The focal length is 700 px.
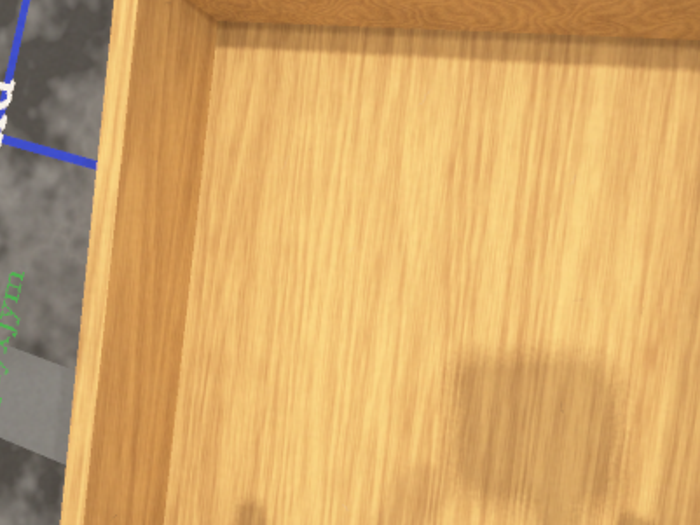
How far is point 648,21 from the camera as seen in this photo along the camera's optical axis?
186mm

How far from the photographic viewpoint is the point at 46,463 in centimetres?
26.0

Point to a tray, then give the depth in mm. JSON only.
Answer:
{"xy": [486, 306], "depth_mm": 212}

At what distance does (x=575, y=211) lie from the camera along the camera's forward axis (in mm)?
205

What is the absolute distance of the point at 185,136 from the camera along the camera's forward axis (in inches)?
8.84

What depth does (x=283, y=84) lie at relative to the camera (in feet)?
0.752

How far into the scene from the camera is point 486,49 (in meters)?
0.211

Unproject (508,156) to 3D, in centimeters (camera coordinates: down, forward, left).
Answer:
(-3.2, 21.0, -4.8)

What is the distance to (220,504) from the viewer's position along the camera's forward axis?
0.779 ft

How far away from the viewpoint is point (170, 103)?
213 mm

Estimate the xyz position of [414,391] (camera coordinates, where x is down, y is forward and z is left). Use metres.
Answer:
(0.040, 0.219, -0.020)
